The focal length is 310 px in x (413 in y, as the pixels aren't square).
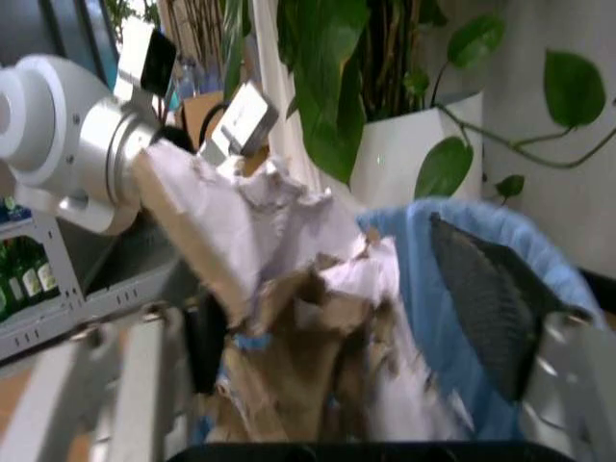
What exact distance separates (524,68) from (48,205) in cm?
95.8

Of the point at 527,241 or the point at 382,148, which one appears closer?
the point at 527,241

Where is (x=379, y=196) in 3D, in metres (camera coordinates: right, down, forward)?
(0.142, -0.053, 0.610)

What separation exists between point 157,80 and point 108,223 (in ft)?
0.369

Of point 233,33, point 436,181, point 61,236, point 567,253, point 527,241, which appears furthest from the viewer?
point 61,236

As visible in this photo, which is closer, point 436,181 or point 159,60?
point 159,60

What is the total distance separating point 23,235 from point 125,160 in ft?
3.921

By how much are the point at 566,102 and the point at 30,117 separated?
0.556m

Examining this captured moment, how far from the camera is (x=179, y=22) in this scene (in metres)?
1.774

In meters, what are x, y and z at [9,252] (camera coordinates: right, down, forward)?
(-1.052, 0.052, 1.079)

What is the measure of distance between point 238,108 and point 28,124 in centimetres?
16.7

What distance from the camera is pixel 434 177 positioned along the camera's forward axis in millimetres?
434

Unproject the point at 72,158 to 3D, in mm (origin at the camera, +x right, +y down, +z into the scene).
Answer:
(-201, -48, 263)

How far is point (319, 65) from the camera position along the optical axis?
0.464 m

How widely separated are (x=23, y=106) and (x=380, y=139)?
1.593 feet

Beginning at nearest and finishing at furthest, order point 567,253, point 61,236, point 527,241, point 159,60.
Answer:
point 527,241
point 159,60
point 567,253
point 61,236

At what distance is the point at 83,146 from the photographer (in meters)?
0.261

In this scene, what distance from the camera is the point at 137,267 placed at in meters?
1.322

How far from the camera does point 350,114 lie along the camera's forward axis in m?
0.472

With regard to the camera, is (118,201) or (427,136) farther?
(427,136)

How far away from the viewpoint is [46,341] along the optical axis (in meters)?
1.105

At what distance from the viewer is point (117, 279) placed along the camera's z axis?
124.1 centimetres

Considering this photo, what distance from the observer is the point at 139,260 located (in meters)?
1.363
